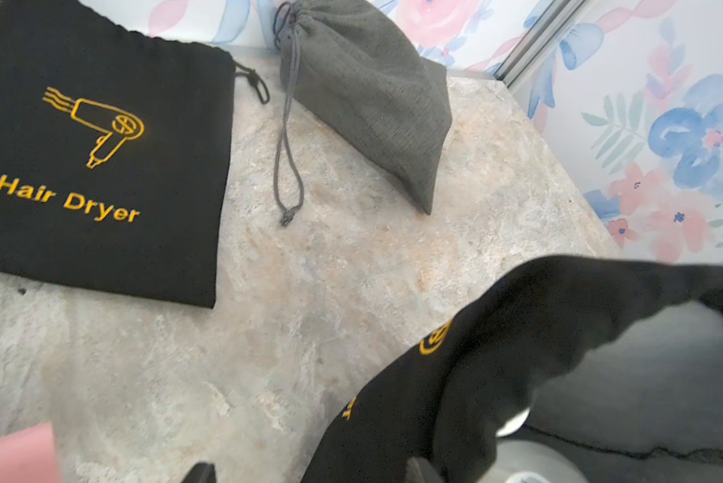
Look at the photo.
From the end effector fingertips to the black pouch @ <51, 171> it is 11.1 in.
For a straight-on approach to the grey pouch @ <358, 74>, shift the end effector 1.6 in to the right and 2.5 in up.
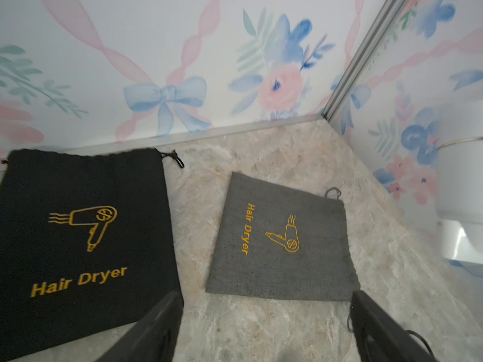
From the end effector fingertips to the grey pouch @ <282, 248> it is 10.8 in.
